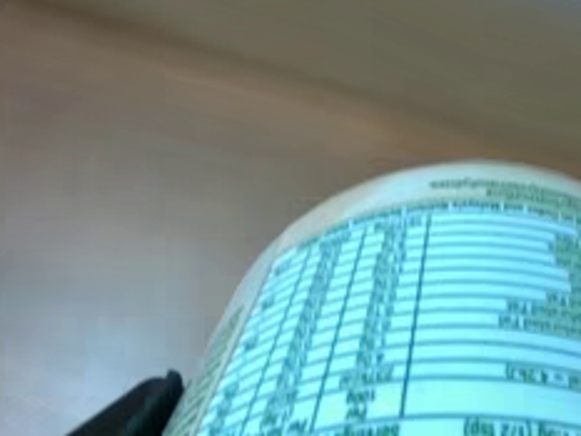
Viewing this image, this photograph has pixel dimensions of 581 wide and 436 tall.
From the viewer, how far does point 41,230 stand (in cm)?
60.1

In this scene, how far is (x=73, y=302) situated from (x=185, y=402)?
494mm

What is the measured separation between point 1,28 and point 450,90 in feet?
1.310

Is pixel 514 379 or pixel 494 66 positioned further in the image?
pixel 494 66

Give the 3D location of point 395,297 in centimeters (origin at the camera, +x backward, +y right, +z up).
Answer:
(-7.3, 1.0, -0.7)

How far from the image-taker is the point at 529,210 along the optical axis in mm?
82

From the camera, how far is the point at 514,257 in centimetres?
7.5

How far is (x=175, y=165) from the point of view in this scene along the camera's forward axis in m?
0.607

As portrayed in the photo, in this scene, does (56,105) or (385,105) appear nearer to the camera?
(385,105)

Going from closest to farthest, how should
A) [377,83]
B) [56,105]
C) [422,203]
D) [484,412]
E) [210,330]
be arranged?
1. [484,412]
2. [422,203]
3. [210,330]
4. [377,83]
5. [56,105]

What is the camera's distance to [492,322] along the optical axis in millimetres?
68

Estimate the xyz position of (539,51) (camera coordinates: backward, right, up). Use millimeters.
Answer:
(-454, 146, 98)

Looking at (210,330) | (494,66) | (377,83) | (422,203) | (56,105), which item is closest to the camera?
(422,203)

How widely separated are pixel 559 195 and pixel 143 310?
48.0 cm

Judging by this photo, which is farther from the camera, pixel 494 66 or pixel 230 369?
pixel 494 66

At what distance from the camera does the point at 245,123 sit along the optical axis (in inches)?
24.16

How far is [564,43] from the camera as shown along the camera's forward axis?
17.24 inches

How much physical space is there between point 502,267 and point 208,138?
1.801ft

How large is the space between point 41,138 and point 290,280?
59.4 centimetres

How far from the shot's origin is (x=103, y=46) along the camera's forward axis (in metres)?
0.690

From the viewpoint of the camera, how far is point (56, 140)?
25.34 inches

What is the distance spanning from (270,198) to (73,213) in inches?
5.35

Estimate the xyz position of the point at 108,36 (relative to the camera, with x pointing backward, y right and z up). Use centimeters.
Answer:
(-69.6, -14.4, 15.0)
